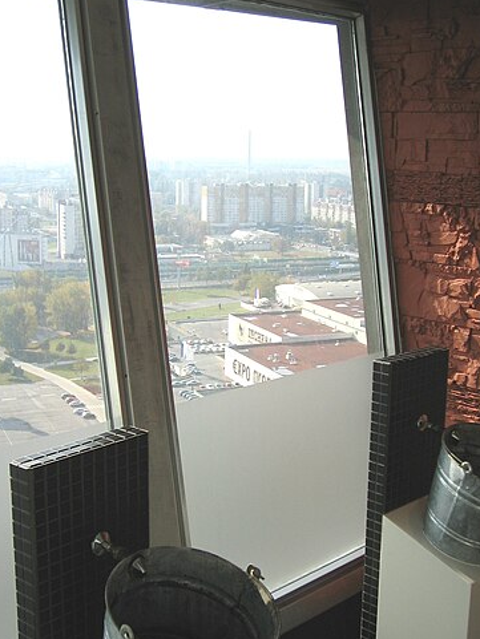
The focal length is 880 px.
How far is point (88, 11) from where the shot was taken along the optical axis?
2.66 m

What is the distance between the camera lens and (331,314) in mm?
3701

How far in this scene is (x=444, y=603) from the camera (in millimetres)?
2712

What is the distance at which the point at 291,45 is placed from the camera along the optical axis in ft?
11.3

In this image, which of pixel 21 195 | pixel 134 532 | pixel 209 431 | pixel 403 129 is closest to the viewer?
pixel 134 532

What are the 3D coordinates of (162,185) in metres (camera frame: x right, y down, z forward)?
(-0.26, -0.45, 2.96)

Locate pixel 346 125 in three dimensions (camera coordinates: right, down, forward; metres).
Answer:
(0.45, -0.82, 3.77)

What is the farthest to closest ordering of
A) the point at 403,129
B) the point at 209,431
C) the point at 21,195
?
1. the point at 403,129
2. the point at 209,431
3. the point at 21,195

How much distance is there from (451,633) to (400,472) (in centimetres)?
53

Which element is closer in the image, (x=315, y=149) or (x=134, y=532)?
(x=134, y=532)

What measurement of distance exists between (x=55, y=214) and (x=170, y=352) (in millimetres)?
627

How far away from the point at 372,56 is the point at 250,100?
0.80 m

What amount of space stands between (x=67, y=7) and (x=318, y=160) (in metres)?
1.29

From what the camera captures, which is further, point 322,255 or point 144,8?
point 322,255

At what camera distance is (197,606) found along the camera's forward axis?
6.60 feet

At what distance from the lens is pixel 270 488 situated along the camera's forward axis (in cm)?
341

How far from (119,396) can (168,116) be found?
0.95 m

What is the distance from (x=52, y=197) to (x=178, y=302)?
59 cm

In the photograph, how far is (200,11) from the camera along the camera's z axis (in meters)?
3.05

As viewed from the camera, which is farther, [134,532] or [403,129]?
[403,129]

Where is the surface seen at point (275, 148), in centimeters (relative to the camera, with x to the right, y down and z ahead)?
(14, -65, 339)

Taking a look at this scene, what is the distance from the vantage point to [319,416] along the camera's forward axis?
3.62 m

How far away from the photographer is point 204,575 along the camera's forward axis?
2003 millimetres
